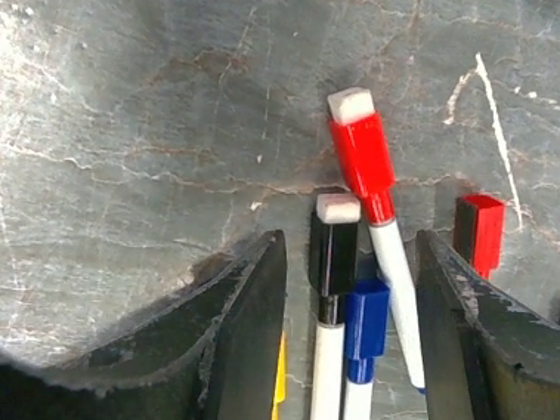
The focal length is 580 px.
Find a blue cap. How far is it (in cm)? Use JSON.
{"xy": [367, 303], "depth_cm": 18.2}
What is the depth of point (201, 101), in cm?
15.8
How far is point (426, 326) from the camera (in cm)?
12.1
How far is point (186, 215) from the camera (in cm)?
16.4
